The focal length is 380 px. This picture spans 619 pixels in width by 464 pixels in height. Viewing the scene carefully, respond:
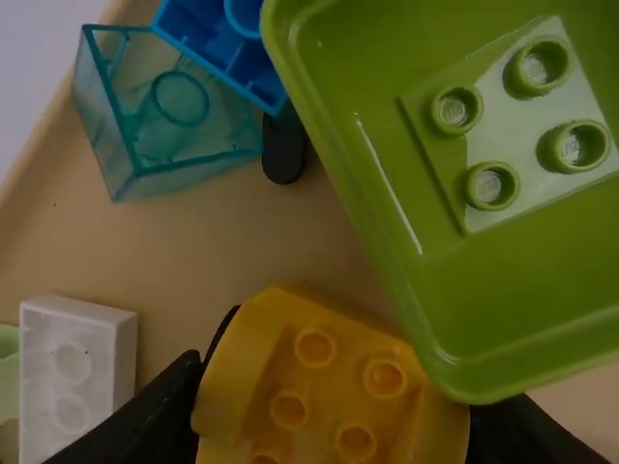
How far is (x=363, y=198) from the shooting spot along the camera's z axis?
0.203 ft

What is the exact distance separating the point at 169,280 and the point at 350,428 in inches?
2.69

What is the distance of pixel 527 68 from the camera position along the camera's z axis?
0.229ft

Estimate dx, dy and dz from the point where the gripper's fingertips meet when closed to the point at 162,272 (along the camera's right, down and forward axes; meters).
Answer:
(-0.047, -0.024, 0.017)

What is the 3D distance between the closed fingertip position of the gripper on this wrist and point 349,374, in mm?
22

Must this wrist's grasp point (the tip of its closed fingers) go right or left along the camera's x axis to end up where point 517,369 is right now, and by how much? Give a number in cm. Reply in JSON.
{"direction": "right", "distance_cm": 3.2}

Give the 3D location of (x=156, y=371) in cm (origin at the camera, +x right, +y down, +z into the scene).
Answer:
(-5.1, 4.3, 11.8)

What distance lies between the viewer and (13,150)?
0.386ft

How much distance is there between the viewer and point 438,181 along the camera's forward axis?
74mm

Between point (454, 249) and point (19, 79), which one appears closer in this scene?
point (454, 249)

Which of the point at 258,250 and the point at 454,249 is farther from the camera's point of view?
the point at 258,250

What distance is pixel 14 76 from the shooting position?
0.114 meters

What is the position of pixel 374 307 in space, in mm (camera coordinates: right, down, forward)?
(15, 19, 102)

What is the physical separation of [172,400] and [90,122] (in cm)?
7.4

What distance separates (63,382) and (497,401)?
115mm

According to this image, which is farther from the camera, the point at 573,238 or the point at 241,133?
the point at 241,133

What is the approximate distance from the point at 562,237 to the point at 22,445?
158mm

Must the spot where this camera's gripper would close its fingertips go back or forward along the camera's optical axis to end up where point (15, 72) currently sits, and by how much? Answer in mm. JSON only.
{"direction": "forward", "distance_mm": 19}

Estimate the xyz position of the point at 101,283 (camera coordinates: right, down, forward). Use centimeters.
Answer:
(-6.7, 1.5, 11.7)

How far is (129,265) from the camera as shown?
114mm

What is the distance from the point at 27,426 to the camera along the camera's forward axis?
4.49 inches

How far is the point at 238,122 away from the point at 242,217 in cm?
2.6

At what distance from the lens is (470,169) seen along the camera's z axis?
73 millimetres

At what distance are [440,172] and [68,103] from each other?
0.329 ft

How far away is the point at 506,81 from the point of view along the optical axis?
0.070m
